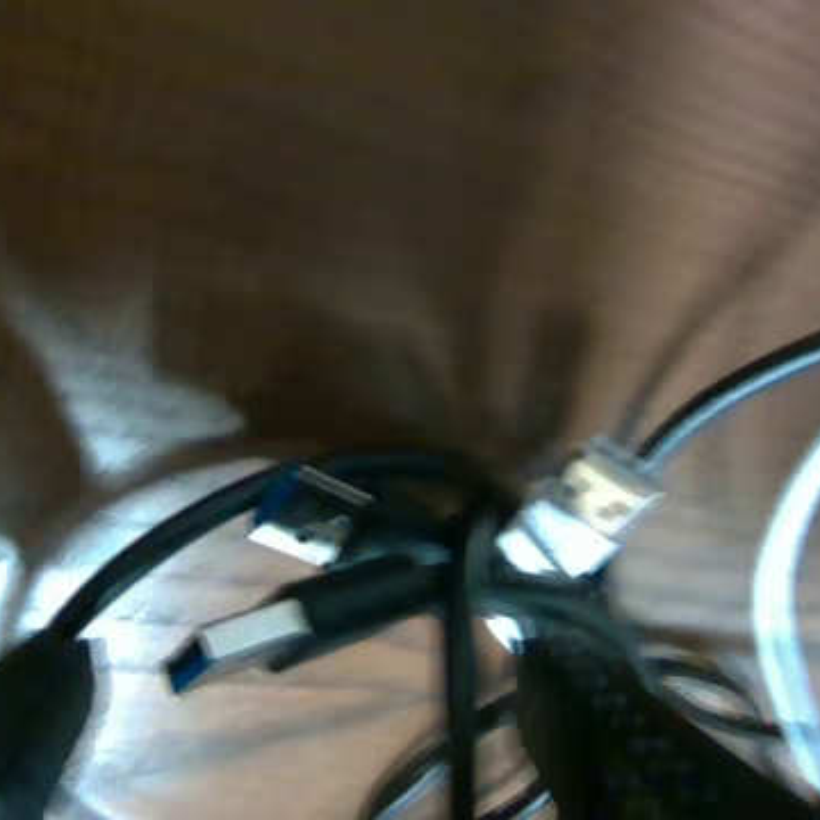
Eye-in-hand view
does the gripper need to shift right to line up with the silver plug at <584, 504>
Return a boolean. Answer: true
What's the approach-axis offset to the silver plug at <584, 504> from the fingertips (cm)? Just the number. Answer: 2
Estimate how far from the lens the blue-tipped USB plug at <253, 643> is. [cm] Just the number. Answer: 10
